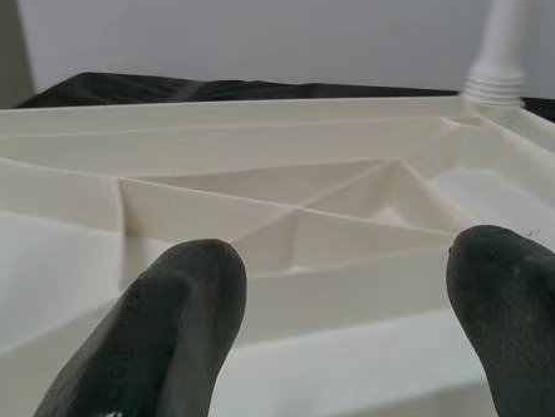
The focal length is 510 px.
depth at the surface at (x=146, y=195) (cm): 26.6
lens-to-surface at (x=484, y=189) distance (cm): 37.2
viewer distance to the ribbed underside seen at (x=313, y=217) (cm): 23.5
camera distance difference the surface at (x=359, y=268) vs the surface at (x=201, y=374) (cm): 12.7
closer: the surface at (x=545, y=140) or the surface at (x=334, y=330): surface at (x=334, y=330)
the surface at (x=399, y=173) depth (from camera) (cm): 32.8
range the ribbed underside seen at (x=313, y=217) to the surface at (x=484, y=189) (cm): 19.5
